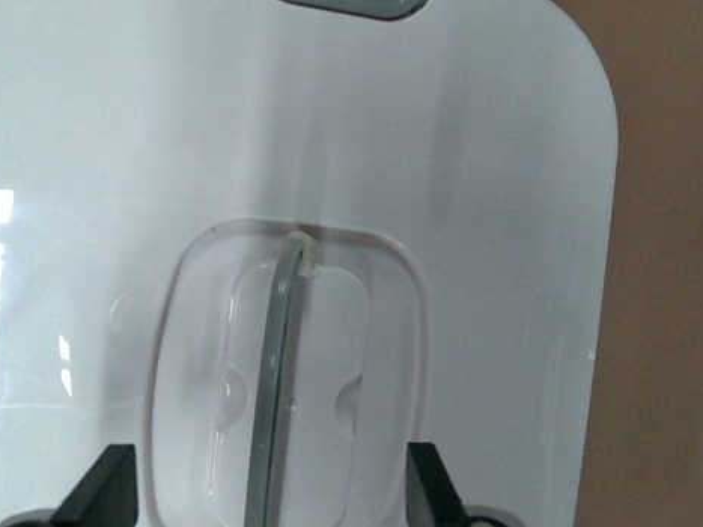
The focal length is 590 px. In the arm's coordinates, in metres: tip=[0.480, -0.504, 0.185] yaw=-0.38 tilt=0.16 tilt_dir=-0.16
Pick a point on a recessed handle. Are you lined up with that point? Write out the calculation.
Recessed handle: pixel (280, 405)
Where the gripper would land: (261, 423)
Offset right in the picture ≈ 0.007 m
Offset up in the picture ≈ 0.004 m
Picture right, in the arm's axes = (cos(yaw), sin(yaw)) = (cos(-0.38), sin(-0.38)) = (0.929, -0.371)
Picture up, in the arm's axes = (-sin(yaw), cos(yaw)) = (0.371, 0.929)
Move = offset right · picture right + offset up · picture up = 0.007 · (0.929, -0.371) + 0.004 · (0.371, 0.929) = (0.008, 0.001) m
Goal = tip + move = (0.480, -0.504) + (0.008, 0.001) = (0.488, -0.503) m
Distance to move = √(0.008² + 0.001²) = 0.008 m
Lined up (within 0.02 m)? 0.008 < 0.02, so yes
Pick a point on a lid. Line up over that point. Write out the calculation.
Lid: pixel (62, 133)
Where the gripper would land: (261, 423)
Offset right in the picture ≈ -0.060 m
Offset up in the picture ≈ 0.098 m
Picture right, in the arm's axes = (cos(yaw), sin(yaw)) = (cos(-0.38), sin(-0.38)) = (0.929, -0.371)
Picture up, in the arm's axes = (-sin(yaw), cos(yaw)) = (0.371, 0.929)
Move = offset right · picture right + offset up · picture up = -0.060 · (0.929, -0.371) + 0.098 · (0.371, 0.929) = (-0.019, 0.113) m
Goal = tip + move = (0.480, -0.504) + (-0.019, 0.113) = (0.461, -0.391) m
Distance to move = √((-0.019)² + 0.113²) = 0.115 m
Lined up before the move (within 0.02 m)? 0.115 ≥ 0.02, so no
